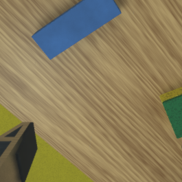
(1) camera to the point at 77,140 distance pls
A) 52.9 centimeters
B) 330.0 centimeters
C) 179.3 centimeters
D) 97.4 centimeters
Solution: A) 52.9 centimeters
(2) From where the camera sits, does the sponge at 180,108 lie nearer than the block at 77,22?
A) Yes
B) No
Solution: B) No
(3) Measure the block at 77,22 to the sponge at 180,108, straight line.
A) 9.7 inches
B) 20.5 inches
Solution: A) 9.7 inches
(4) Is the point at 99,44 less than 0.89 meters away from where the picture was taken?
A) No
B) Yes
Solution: B) Yes
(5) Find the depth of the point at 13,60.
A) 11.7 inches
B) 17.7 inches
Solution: B) 17.7 inches
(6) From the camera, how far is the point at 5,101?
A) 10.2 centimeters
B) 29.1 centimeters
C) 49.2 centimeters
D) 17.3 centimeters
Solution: C) 49.2 centimeters
